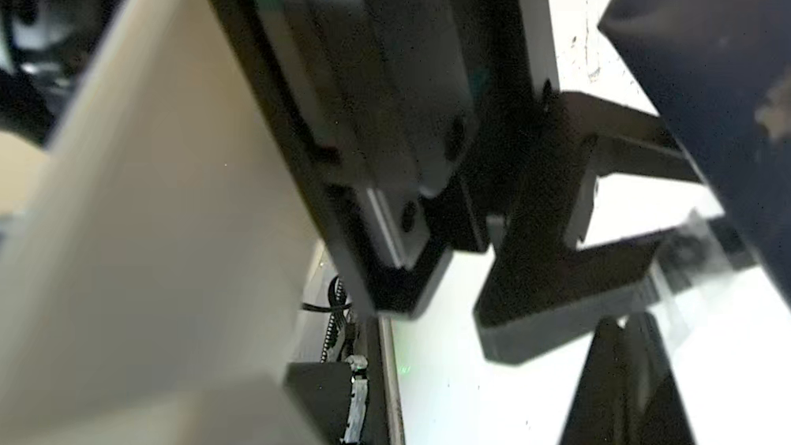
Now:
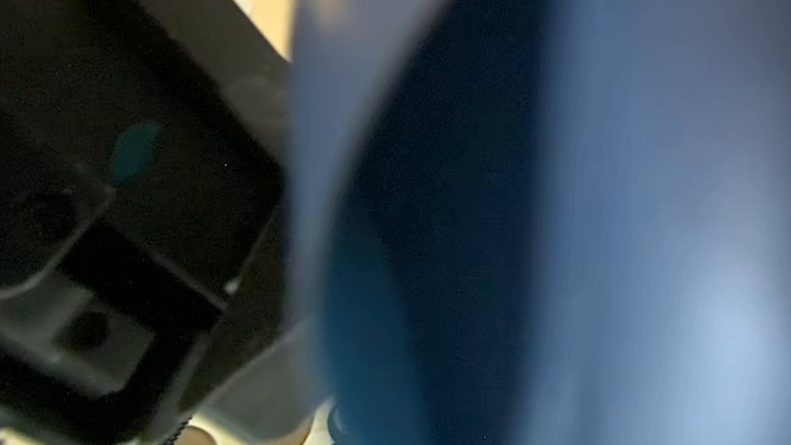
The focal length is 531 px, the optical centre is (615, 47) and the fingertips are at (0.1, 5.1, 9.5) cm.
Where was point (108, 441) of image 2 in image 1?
[385, 304]
